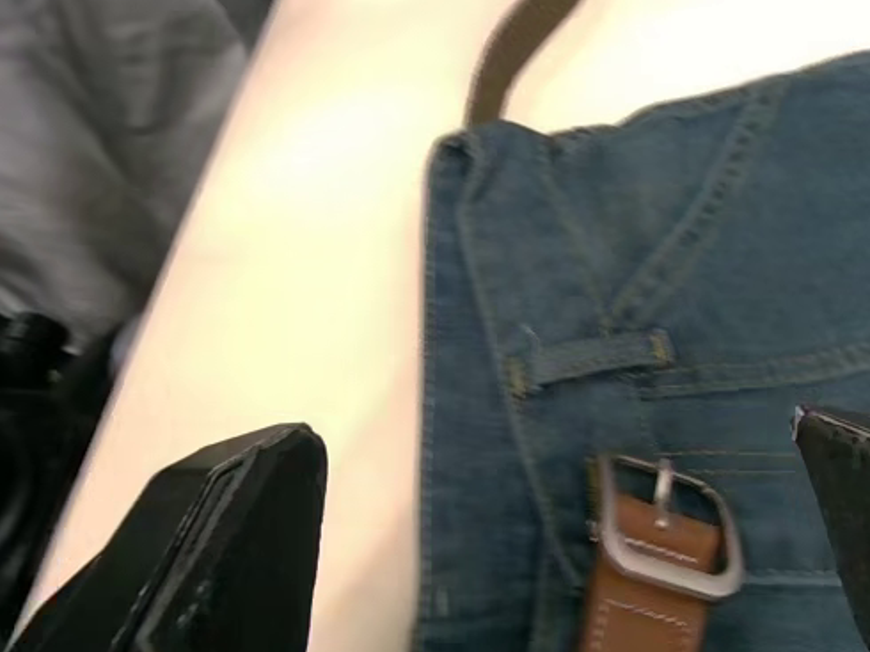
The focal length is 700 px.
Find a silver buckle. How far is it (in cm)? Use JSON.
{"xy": [711, 587], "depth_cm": 17.9}
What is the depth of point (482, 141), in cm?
28.2
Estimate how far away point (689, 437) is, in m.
0.224
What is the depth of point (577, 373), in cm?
23.6
